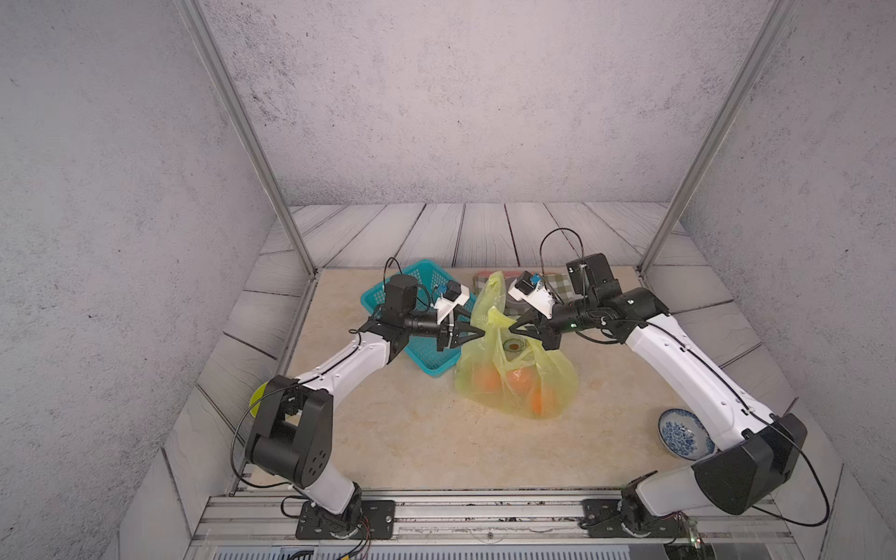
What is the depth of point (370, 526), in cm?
73.6
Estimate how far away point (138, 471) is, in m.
0.599
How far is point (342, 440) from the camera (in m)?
0.862
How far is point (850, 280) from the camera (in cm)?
60.8
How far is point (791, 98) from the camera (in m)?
0.710
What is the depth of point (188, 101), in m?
0.714
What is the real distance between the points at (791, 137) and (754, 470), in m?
0.701
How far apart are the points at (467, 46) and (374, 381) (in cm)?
84.6
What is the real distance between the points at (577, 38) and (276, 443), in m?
0.950
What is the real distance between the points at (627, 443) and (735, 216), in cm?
61.4
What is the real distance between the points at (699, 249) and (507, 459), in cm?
78.4
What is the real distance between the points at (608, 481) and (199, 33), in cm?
130.3
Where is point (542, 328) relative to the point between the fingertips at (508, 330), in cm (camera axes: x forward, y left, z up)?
-9.9, -4.5, 1.3
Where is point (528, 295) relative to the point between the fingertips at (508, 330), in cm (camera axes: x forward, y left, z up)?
-8.9, -2.2, 7.1
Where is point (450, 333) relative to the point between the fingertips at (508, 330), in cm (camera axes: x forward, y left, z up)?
-0.7, 12.1, -0.7
